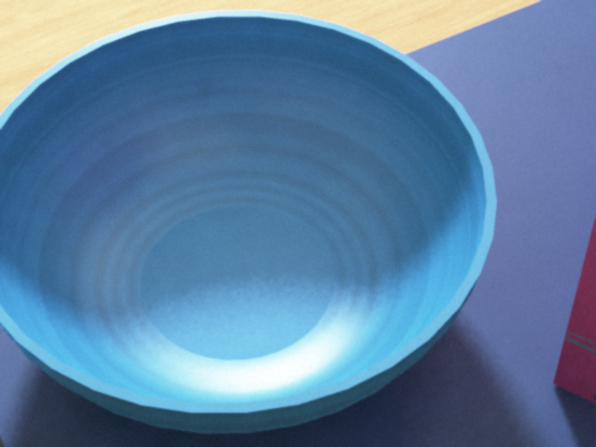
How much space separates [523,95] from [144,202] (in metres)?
0.151

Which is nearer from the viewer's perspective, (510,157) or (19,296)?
(19,296)

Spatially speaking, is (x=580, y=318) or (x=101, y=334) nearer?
(x=580, y=318)

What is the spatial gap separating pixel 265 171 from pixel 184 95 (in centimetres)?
3.9

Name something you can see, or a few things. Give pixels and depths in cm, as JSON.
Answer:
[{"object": "bowl", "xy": [237, 219], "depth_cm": 45.5}]

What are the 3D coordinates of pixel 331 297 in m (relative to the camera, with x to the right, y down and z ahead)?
(0.011, 0.024, 0.433)

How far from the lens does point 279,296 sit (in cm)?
43.4

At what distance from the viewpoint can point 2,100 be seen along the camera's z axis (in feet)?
5.196

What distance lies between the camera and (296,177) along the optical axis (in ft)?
1.521

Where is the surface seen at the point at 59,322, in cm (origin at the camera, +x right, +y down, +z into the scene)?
(-7.5, 3.1, 41.2)

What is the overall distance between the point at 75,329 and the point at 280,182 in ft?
0.307

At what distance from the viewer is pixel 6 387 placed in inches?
16.40

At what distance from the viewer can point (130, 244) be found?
447 mm

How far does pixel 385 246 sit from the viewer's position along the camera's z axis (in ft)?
1.445

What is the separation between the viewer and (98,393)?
356 mm

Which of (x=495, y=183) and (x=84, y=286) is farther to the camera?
(x=495, y=183)

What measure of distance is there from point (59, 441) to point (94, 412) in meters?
0.014

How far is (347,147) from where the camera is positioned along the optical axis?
18.06 inches
